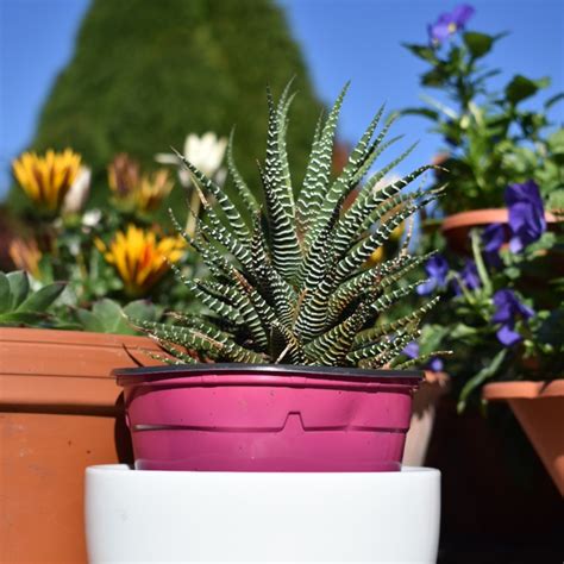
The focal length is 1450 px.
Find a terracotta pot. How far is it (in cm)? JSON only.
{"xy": [474, 220], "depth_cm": 83.8}
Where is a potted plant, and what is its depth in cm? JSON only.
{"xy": [287, 324], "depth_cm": 60.7}
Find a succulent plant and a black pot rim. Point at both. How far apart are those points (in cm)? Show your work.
Succulent plant: at (302, 258), depth ≈ 62.2 cm
Black pot rim: at (267, 370), depth ≈ 56.4 cm
Gap in the image plane ≈ 4.7 cm
Depth gap = 62.2 - 56.4 = 5.8 cm
Straight-line distance = √(gap in the image plane² + depth gap²) = √(4.7² + 5.8²) = 7.5 cm
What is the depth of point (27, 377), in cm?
62.9
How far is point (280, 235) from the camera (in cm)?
61.6
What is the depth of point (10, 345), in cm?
62.7
